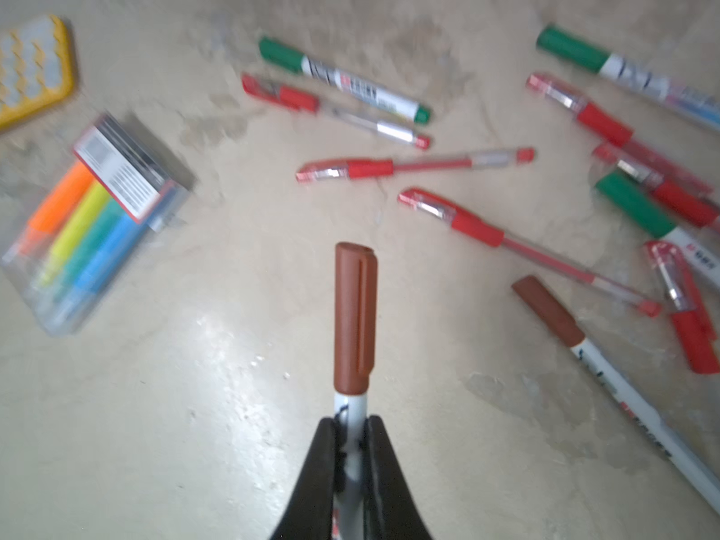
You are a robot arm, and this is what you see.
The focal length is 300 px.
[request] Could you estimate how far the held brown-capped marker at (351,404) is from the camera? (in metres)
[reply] 0.088m
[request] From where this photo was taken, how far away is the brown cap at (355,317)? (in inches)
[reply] 3.4in
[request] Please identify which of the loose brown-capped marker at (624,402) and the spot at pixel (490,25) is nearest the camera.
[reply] the loose brown-capped marker at (624,402)
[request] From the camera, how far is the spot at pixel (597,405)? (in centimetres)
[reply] 16.9cm
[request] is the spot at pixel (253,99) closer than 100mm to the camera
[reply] no
